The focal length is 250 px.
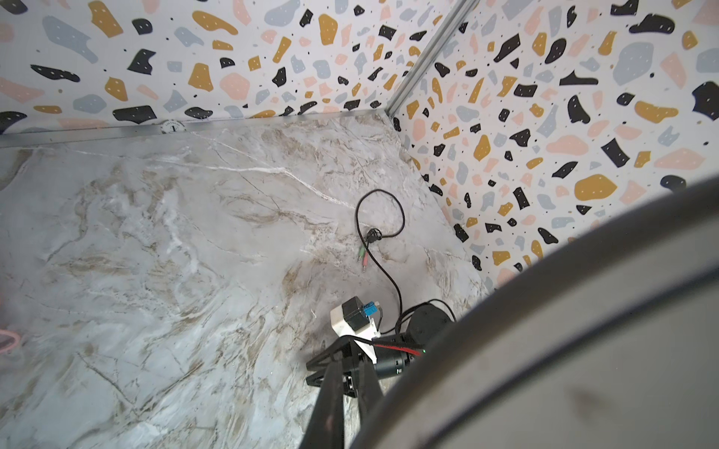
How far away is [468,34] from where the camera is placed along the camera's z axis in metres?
0.629

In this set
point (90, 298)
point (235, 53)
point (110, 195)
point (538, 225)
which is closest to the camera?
point (90, 298)

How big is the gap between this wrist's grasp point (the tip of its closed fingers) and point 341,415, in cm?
2.4

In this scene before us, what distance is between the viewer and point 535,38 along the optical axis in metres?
0.545

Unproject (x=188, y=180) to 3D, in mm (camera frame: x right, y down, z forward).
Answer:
(-294, -91, 447)

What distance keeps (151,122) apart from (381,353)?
56.1cm

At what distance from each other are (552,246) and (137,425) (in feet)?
2.828

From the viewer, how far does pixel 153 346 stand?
1.139 feet

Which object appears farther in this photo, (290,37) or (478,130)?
(478,130)

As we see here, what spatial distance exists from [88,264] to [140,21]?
1.038 feet

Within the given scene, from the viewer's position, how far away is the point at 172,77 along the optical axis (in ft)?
1.387

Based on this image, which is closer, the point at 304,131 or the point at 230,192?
the point at 230,192

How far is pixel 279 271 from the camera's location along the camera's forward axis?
1.523 feet

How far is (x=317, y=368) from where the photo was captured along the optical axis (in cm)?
40.1

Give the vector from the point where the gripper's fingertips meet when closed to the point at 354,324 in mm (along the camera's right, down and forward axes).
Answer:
(0, 63, 253)

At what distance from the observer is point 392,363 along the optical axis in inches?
14.80

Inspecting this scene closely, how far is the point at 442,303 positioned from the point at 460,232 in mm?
279

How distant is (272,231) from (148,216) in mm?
190

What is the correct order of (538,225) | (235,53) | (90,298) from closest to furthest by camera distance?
1. (90,298)
2. (235,53)
3. (538,225)

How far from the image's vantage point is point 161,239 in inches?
15.61

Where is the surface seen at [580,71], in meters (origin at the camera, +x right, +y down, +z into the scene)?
(0.457, -0.313, 0.513)

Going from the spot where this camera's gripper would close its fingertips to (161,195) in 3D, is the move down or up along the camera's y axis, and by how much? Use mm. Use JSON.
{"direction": "up", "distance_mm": 115}

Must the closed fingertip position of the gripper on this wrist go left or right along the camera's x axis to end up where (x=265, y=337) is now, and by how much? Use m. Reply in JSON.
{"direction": "left", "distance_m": 0.146}

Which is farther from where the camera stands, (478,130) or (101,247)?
(478,130)

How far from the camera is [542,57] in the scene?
546mm

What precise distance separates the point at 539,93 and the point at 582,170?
7.31 inches

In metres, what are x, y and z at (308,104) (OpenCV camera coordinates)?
(-0.120, -0.313, 0.642)
